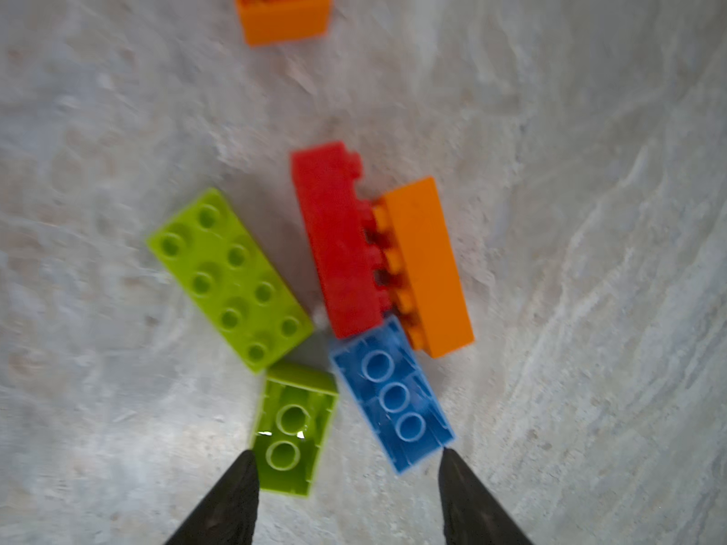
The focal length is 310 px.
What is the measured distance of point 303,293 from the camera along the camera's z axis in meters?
0.140

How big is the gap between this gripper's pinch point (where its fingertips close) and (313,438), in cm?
4.4

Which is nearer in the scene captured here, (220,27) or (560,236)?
(220,27)

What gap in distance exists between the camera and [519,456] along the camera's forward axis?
0.179 metres

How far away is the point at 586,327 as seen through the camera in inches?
7.02

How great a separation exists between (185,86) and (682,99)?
0.800 feet

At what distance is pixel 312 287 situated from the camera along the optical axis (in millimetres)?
141

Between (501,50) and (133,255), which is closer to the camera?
(133,255)

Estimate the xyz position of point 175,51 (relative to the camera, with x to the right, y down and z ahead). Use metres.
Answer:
(-0.076, -0.082, 0.122)

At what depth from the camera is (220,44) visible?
126 millimetres

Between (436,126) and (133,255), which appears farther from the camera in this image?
(436,126)

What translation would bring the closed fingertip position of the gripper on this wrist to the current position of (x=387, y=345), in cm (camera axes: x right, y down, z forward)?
(1.6, -2.5, 4.0)

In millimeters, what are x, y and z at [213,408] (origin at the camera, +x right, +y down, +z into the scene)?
(-72, 60, 138)

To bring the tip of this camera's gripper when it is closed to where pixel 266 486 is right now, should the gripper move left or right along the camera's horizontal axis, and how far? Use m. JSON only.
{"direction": "left", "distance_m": 0.037}

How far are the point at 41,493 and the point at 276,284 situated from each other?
0.146 metres

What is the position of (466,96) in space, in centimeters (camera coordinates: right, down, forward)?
(4.8, -7.7, 15.1)

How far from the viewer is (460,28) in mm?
147

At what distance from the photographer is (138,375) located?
0.426 feet

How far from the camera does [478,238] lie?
0.524 ft

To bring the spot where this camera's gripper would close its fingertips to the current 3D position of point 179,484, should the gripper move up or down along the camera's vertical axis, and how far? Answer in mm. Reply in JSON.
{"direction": "down", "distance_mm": 41}

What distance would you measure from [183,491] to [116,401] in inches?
2.07

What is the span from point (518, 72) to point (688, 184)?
0.115 meters

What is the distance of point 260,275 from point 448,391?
11.5 cm

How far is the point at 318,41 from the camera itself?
0.442ft

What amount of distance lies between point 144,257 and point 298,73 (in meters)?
0.100
